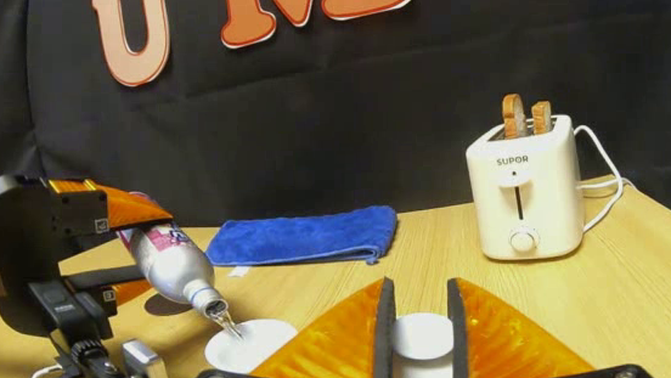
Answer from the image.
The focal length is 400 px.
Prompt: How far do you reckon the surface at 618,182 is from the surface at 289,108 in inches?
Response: 21.7 inches

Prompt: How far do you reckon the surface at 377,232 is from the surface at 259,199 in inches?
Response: 11.4 inches

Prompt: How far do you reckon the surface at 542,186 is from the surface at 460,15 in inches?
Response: 12.8 inches

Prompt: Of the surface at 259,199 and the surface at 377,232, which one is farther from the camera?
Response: The surface at 259,199

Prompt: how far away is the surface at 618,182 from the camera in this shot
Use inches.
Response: 18.1 inches

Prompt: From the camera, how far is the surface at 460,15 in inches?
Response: 19.4 inches

